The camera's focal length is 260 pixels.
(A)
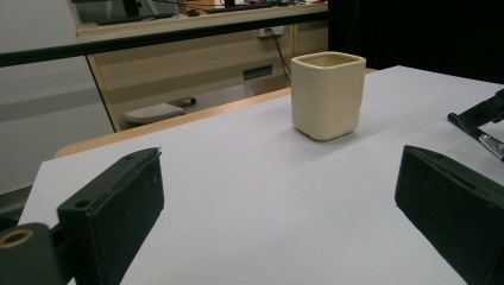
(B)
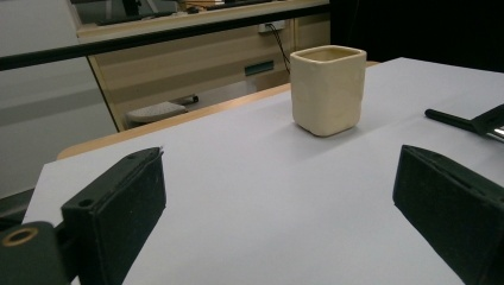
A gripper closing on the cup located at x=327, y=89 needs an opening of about 9.6 centimeters.
